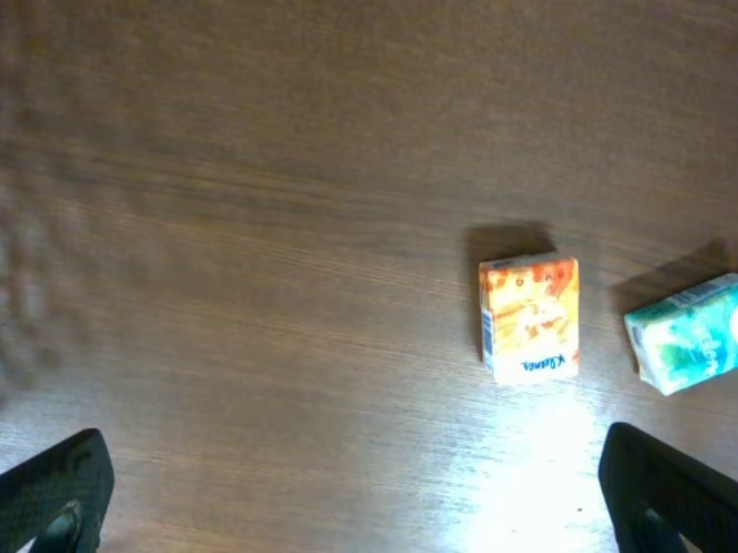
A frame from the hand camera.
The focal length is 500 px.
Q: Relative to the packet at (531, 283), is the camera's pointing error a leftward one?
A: Yes.
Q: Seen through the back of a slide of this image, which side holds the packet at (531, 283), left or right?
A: Left.
